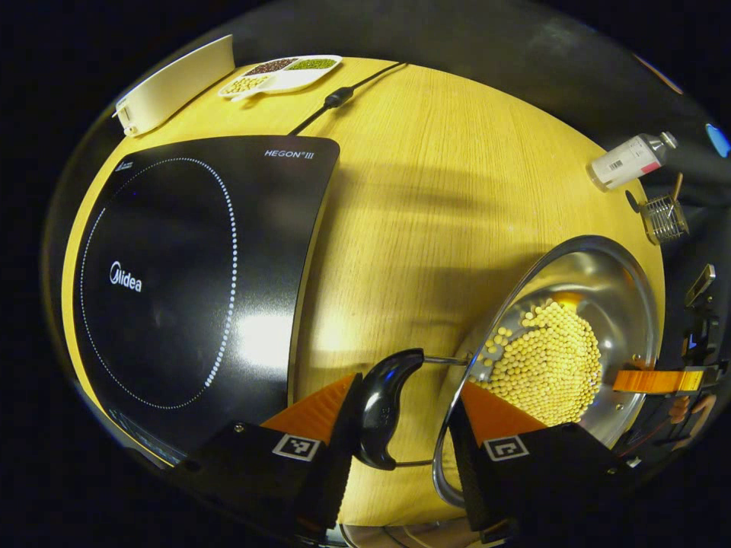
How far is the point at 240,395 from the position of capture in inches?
4.13

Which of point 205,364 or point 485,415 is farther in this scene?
point 205,364

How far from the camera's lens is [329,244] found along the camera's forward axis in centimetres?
17.5

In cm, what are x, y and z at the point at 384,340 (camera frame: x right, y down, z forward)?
(1.2, 5.3, 16.5)

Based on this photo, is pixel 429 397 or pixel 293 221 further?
pixel 429 397

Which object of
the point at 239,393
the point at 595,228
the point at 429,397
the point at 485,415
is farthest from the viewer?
the point at 595,228

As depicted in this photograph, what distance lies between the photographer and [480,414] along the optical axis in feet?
0.275

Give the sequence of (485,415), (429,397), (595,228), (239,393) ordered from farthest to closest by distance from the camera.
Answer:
(595,228), (429,397), (239,393), (485,415)

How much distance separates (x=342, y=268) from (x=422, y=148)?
148 millimetres

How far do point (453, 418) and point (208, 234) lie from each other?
0.569 ft

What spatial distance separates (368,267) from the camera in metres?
0.174

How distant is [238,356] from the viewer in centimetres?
10.9

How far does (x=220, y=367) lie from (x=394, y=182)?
0.194 meters

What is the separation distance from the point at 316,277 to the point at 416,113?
222 mm

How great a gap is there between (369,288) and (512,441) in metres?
0.137

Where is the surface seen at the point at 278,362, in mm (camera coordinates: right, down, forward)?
(-46, 50, 111)

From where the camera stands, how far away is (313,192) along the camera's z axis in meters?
0.130

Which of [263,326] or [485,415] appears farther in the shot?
[263,326]

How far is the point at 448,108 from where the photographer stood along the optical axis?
214 millimetres

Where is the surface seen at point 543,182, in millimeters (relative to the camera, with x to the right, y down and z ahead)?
(196, -122, 203)

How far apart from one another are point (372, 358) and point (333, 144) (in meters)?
0.166

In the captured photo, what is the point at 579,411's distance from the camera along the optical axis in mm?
145

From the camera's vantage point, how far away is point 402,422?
0.504 feet
